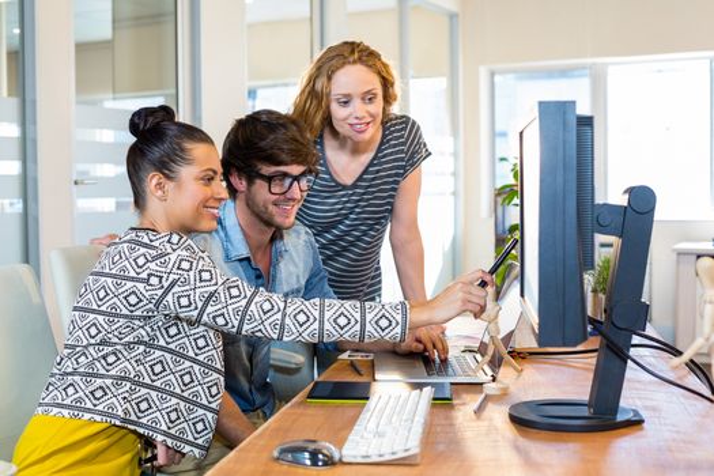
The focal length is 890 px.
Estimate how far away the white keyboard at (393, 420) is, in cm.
116.0
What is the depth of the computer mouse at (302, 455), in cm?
108.1
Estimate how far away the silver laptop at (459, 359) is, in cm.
175.9
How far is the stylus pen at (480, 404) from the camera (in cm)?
141.2
